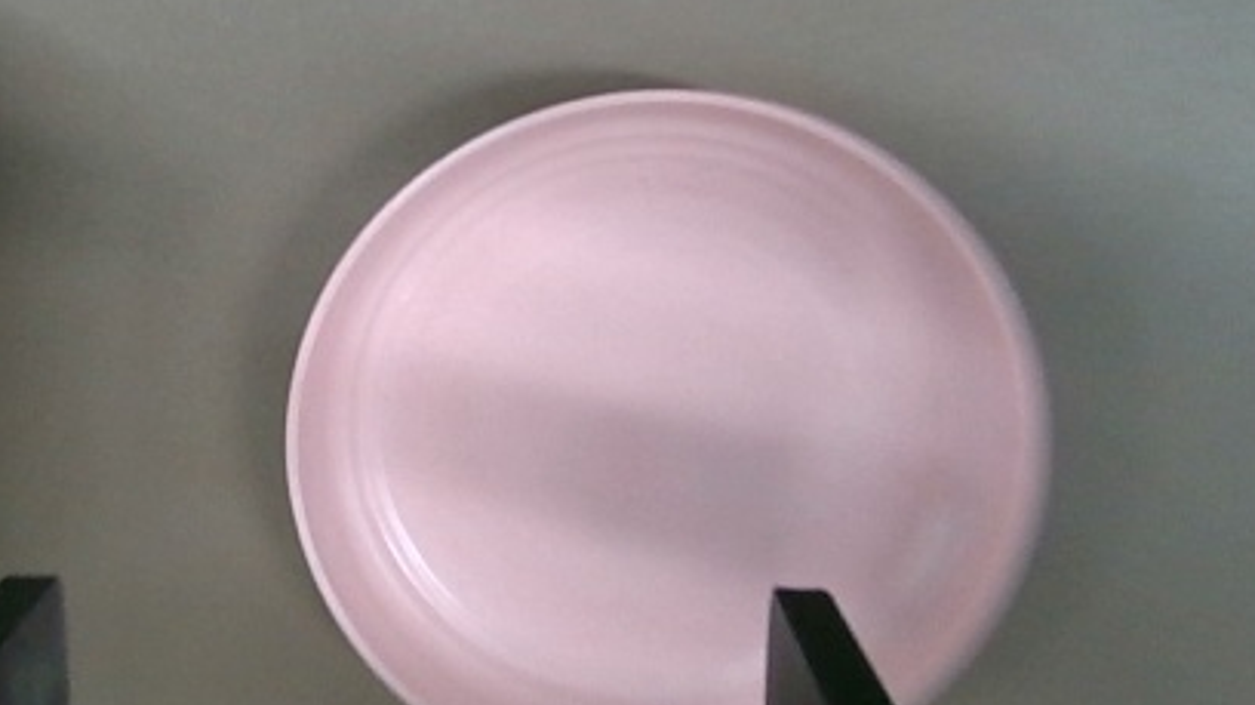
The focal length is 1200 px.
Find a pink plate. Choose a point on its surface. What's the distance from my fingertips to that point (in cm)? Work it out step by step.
Where the fingertips would meet: pixel (417, 652), depth: about 16.4 cm
Pink plate: pixel (669, 432), depth: about 33.7 cm
Forward = object depth - fingertip depth = 33.7 - 16.4 = 17.3 cm
Right of the fingertips: about 6.0 cm
Down from the fingertips: about 0.3 cm
Distance = sqrt(forward^2 + right^2 + down^2) = sqrt(17.3^2 + 6.0^2 + 0.3^2) = 18.3 cm
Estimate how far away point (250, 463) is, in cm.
34.4
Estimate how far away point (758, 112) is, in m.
0.305
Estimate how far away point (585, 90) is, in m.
0.321
